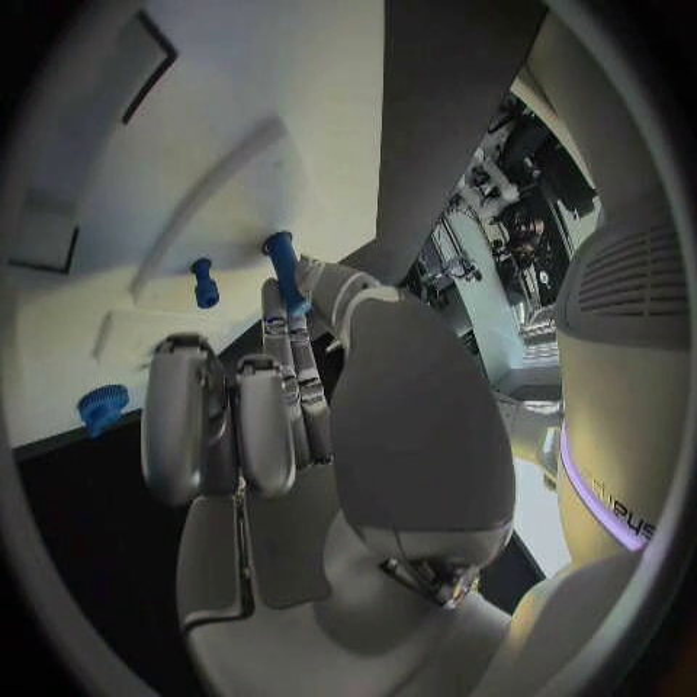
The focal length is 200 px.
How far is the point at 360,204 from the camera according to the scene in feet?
0.47

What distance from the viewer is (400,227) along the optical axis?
22.6 centimetres

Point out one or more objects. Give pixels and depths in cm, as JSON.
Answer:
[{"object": "blue peg", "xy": [283, 270], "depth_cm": 11.0}]

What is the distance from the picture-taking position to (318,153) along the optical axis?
8.1cm

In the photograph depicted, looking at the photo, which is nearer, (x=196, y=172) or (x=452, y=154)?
(x=196, y=172)

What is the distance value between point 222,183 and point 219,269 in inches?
2.11

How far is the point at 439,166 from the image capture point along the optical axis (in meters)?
0.14

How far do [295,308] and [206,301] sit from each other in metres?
0.06

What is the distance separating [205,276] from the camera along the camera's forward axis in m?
0.09

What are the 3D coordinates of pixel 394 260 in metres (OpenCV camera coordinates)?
(0.097, -0.134, 0.351)

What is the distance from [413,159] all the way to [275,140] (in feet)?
0.36

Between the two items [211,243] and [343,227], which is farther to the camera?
[343,227]

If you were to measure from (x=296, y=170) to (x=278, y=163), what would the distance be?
0.045 feet

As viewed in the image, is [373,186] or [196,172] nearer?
[196,172]

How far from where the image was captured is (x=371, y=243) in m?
0.23

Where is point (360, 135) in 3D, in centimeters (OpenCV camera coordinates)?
(1.0, -9.3, 8.2)

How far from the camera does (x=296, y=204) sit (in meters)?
0.10

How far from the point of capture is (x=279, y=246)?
0.11 metres
